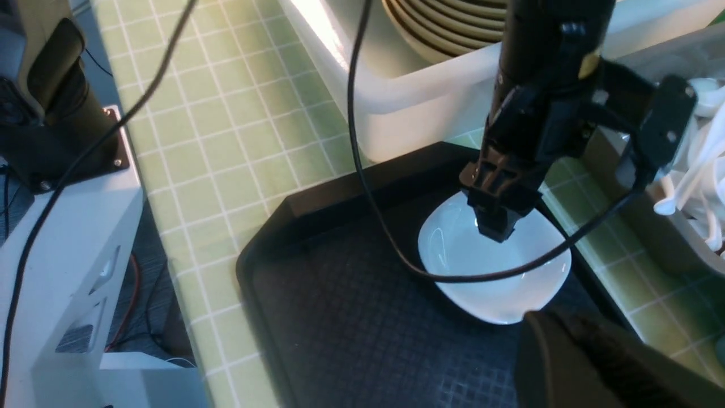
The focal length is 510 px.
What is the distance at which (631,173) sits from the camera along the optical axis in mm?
331

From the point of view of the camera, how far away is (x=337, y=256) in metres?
0.463

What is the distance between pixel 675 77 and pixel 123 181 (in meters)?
0.464

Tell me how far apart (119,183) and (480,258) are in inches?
13.80

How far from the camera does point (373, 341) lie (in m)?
0.429

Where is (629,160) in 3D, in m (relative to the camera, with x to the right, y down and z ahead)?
(0.161, -0.034, 0.324)

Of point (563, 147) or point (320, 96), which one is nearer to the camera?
point (563, 147)

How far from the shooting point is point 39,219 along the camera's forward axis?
47.2cm

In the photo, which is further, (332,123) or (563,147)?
(332,123)

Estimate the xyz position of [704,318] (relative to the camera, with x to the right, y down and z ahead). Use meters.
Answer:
(0.288, 0.091, 0.447)

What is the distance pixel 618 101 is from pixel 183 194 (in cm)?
36.6

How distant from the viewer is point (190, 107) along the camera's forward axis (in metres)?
0.522

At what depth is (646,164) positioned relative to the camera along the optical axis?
12.44 inches

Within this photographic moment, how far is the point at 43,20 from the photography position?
378 millimetres

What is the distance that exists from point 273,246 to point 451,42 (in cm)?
23.6

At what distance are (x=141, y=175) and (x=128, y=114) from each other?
2.50 inches

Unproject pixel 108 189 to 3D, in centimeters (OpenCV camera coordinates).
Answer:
(-25.2, -2.3, 49.3)

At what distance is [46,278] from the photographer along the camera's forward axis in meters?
0.466

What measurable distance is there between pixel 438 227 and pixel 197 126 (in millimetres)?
258

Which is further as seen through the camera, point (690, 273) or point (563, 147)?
point (690, 273)

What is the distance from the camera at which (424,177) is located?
1.576 ft
